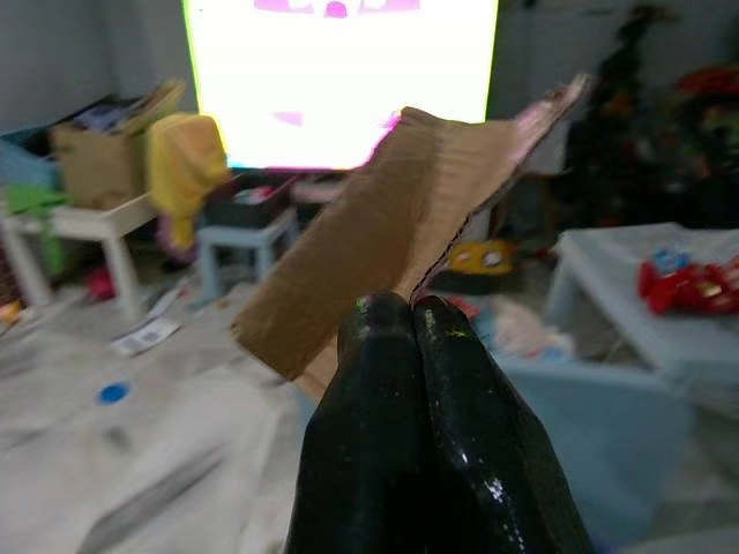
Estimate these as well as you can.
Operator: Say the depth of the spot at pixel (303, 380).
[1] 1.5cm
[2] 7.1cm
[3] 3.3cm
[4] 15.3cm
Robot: 4
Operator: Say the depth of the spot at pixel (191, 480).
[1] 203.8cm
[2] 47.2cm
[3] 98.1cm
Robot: 3
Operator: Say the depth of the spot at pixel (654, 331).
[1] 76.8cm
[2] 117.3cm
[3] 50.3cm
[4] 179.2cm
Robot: 1
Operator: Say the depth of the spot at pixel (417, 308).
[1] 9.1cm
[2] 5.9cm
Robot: 1
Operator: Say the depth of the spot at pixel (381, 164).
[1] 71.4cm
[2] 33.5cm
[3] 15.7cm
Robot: 3
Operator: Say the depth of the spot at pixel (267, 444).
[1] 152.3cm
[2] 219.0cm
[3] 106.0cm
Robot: 3
